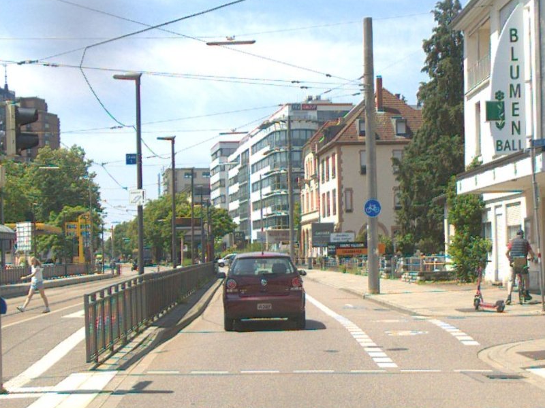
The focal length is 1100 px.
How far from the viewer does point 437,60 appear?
66295 millimetres

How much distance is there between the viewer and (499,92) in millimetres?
34453

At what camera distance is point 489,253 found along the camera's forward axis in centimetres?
4042

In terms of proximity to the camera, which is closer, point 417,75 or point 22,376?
point 22,376

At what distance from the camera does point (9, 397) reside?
12.0 meters

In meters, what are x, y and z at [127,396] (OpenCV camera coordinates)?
(-1.57, 1.99, 11.85)

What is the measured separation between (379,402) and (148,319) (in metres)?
10.0

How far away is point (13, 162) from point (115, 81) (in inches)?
366

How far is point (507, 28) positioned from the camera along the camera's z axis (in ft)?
113

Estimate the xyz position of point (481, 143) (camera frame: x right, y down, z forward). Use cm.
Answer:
(793, -219, 4186)

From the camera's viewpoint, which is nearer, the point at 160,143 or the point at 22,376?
the point at 22,376

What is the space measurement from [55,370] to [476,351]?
634cm

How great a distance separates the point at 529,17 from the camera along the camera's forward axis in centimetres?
3452

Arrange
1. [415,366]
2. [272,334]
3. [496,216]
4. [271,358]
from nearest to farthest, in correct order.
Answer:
[415,366] < [271,358] < [272,334] < [496,216]

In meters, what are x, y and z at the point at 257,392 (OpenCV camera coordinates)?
(-0.16, 1.99, 12.10)

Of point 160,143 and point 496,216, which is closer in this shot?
point 160,143

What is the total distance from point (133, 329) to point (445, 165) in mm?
46785

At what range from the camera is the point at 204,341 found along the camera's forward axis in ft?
63.6

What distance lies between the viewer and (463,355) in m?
16.3

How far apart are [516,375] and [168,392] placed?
15.0ft

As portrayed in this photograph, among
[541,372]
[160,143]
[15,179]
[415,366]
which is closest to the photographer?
[15,179]

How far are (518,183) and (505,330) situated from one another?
11991 millimetres

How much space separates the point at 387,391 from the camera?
12260 mm
